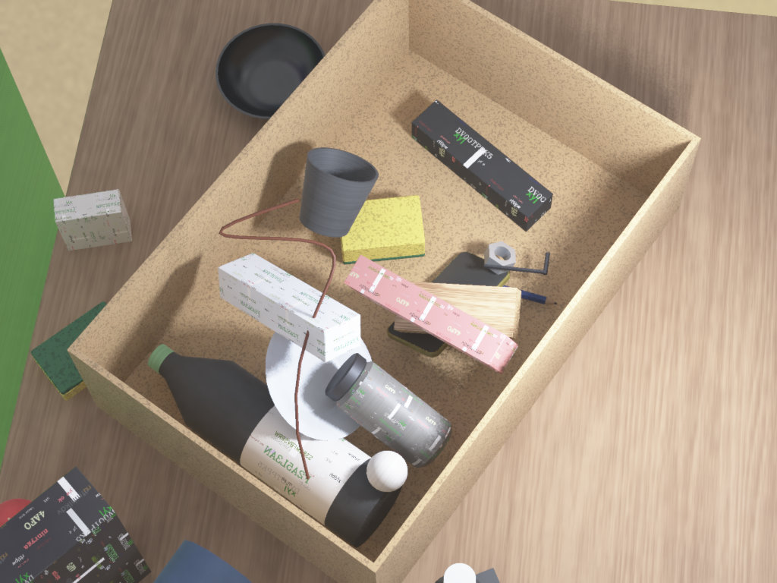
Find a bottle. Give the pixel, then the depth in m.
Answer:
(273, 443), 1.696 m

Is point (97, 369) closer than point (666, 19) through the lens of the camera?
Yes

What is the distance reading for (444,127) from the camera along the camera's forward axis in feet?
6.257

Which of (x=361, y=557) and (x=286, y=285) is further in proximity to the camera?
(x=286, y=285)

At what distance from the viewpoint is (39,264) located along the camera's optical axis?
266.8 centimetres

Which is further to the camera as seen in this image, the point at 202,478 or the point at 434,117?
the point at 434,117

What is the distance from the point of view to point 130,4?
6.685 ft

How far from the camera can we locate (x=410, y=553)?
5.455 ft

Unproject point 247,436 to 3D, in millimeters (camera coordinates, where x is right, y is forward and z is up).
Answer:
(-151, 1704, -156)

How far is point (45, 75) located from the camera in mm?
2936

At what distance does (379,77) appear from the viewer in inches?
77.43

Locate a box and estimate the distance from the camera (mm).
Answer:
[92,219], 1833 mm

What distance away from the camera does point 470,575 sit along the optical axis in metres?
1.489

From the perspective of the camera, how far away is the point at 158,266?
1.719 m

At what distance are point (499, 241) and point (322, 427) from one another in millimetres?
311

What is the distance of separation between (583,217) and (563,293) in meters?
0.103

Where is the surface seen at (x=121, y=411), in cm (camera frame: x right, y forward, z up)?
(-29.2, 173.8, -13.1)

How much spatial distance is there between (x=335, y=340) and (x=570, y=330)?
10.67 inches

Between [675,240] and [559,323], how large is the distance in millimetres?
294
